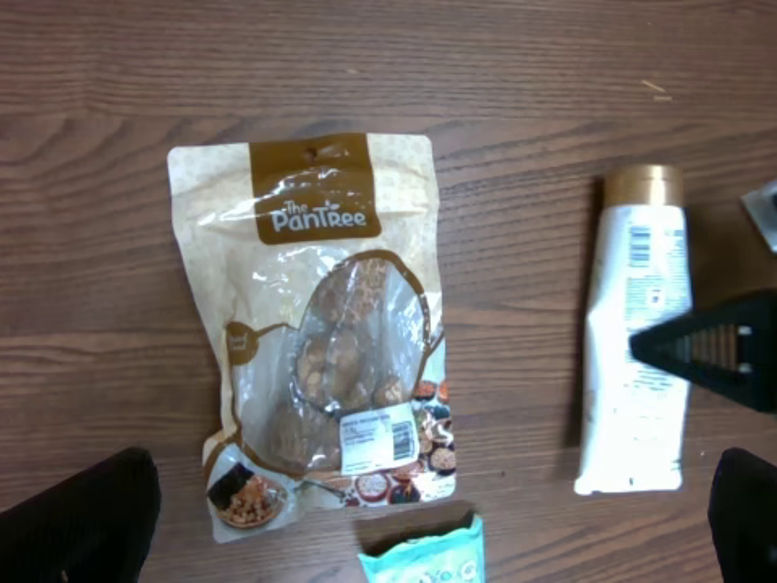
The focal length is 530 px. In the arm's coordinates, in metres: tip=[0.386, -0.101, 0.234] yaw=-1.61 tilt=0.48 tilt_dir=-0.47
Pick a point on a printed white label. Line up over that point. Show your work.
Printed white label: pixel (379, 431)
Spot straight below the gripper: (345, 340)
Gap right in the picture ~ 0.020 m
Gap up in the picture ~ -0.054 m
Picture right, in the arm's axes = (cos(yaw), sin(yaw)) = (cos(-1.61), sin(-1.61)) = (-0.039, -0.999)
Picture up, in the arm's axes = (-sin(yaw), cos(yaw)) = (0.999, -0.039)
Move = gap right * picture right + gap up * picture up = 0.020 * (-0.039, -0.999) + (-0.054) * (0.999, -0.039) = (-0.055, -0.018) m
New position = tip + move = (0.386, -0.101) + (-0.055, -0.018) = (0.331, -0.119) m
Length of the move = sqrt((-0.055)**2 + (-0.018)**2) = 0.058 m
Lined up already (within 0.02 m)? 0.058 >= 0.02, so no
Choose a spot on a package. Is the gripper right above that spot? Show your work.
Package: pixel (306, 212)
Spot straight below the gripper: (345, 340)
Gap right in the picture ~ -0.023 m
Gap up in the picture ~ 0.073 m
Picture right, in the arm's axes = (cos(yaw), sin(yaw)) = (cos(-1.61), sin(-1.61)) = (-0.039, -0.999)
Picture up, in the arm's axes = (-sin(yaw), cos(yaw)) = (0.999, -0.039)
Move = gap right * picture right + gap up * picture up = -0.023 * (-0.039, -0.999) + 0.073 * (0.999, -0.039) = (0.074, 0.020) m
New position = tip + move = (0.386, -0.101) + (0.074, 0.020) = (0.460, -0.081) m
Length of the move = sqrt(0.074**2 + 0.020**2) = 0.077 m
Lined up (within 0.02 m)? 0.077 >= 0.02, so no
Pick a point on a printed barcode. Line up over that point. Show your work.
Printed barcode: pixel (638, 232)
Spot straight below the gripper: (345, 340)
Gap right in the picture ~ 0.181 m
Gap up in the picture ~ 0.068 m
Picture right, in the arm's axes = (cos(yaw), sin(yaw)) = (cos(-1.61), sin(-1.61)) = (-0.039, -0.999)
Picture up, in the arm's axes = (-sin(yaw), cos(yaw)) = (0.999, -0.039)
Move = gap right * picture right + gap up * picture up = 0.181 * (-0.039, -0.999) + 0.068 * (0.999, -0.039) = (0.061, -0.183) m
New position = tip + move = (0.386, -0.101) + (0.061, -0.183) = (0.447, -0.284) m
Length of the move = sqrt(0.061**2 + (-0.183)**2) = 0.193 m
Lined up already (within 0.02 m)? 0.193 >= 0.02, so no
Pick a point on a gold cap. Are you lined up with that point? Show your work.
Gold cap: pixel (645, 183)
Spot straight below the gripper: (345, 340)
Gap right in the picture ~ 0.186 m
Gap up in the picture ~ 0.099 m
Picture right, in the arm's axes = (cos(yaw), sin(yaw)) = (cos(-1.61), sin(-1.61)) = (-0.039, -0.999)
Picture up, in the arm's axes = (-sin(yaw), cos(yaw)) = (0.999, -0.039)
Move = gap right * picture right + gap up * picture up = 0.186 * (-0.039, -0.999) + 0.099 * (0.999, -0.039) = (0.092, -0.190) m
New position = tip + move = (0.386, -0.101) + (0.092, -0.190) = (0.478, -0.291) m
Length of the move = sqrt(0.092**2 + (-0.190)**2) = 0.211 m
Lined up (within 0.02 m)? 0.211 >= 0.02, so no
